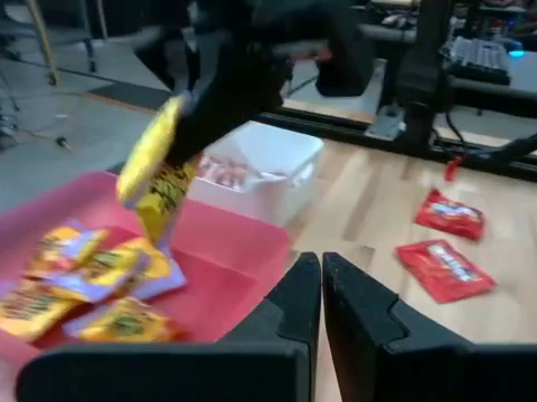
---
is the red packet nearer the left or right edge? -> right
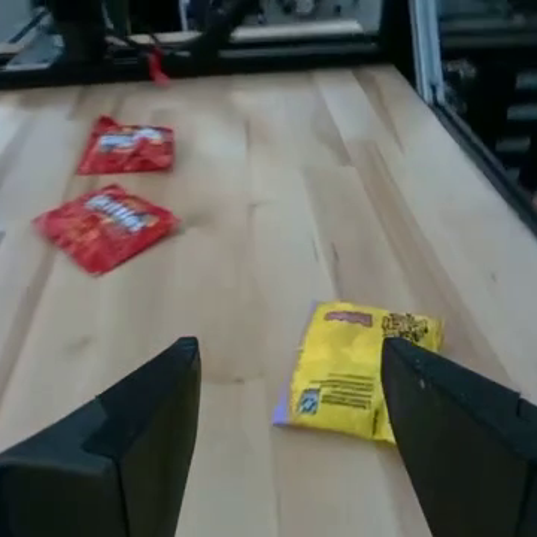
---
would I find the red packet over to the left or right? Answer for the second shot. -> left
